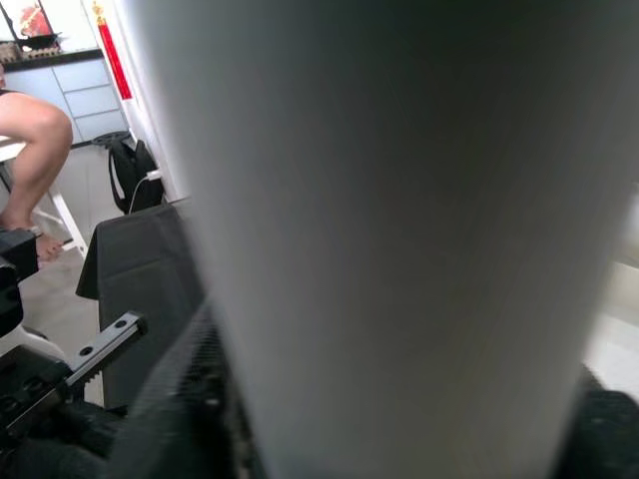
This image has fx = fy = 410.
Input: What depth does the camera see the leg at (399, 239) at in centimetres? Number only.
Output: 4.9
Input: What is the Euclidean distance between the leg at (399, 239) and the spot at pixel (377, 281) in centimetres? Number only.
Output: 0.6
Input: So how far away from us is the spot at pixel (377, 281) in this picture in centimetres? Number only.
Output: 5.1
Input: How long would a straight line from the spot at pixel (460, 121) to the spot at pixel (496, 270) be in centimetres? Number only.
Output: 2.0
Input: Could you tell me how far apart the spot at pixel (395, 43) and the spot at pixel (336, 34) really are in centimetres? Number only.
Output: 0.6
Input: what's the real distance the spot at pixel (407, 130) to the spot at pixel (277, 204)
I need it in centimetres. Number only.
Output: 1.8
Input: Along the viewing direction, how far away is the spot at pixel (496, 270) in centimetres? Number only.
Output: 5.0
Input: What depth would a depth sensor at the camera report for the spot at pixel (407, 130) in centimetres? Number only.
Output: 4.4
